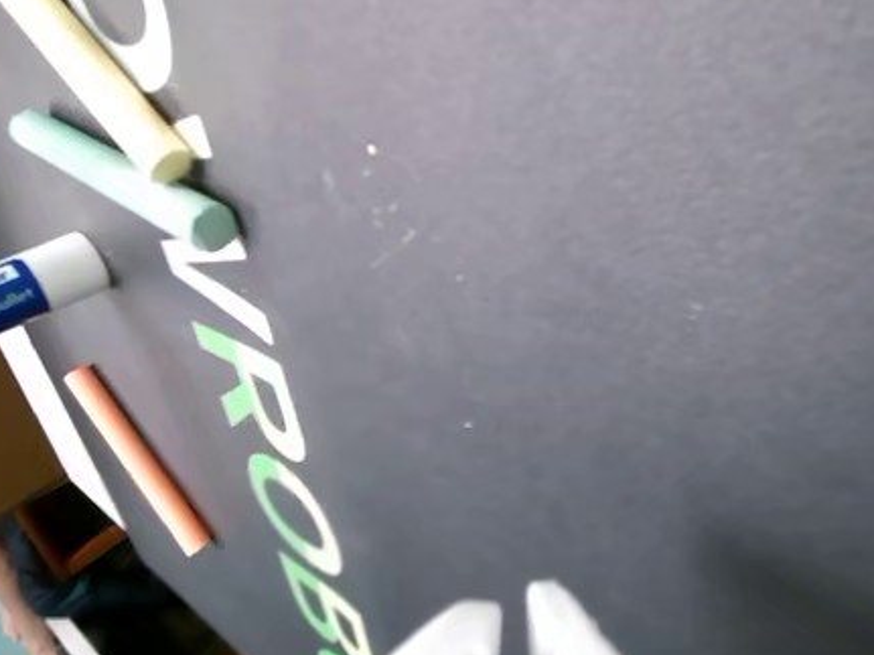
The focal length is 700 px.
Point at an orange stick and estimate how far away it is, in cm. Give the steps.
Position in the image: (86, 382)
Edges: (75, 371), (199, 546)
Size in the image = sqrt((199 - 75)^2 + (546 - 371)^2) = 214 px
Actual size: about 8.0 cm
Depth = focal length * actual size / size in the image = 700 * 8.0 / 214 = 26.2 cm
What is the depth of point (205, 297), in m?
0.17
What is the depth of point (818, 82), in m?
0.06
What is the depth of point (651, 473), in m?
0.10
